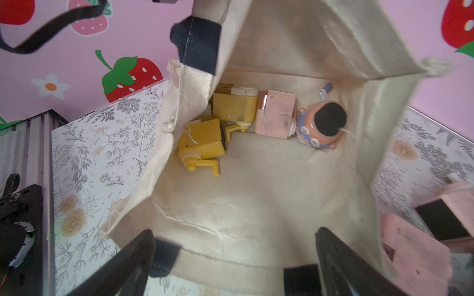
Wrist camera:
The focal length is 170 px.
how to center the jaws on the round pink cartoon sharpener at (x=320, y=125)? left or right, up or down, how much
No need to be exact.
right: 5in, up: 0in

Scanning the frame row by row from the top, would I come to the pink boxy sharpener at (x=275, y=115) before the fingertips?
yes

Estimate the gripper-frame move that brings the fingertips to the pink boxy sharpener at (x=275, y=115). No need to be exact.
right: 3in, up: 0in, forward: 9in

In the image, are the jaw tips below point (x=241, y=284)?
no

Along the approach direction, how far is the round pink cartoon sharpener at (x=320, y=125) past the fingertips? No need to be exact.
7in

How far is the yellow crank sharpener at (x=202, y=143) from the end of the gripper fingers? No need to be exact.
8in

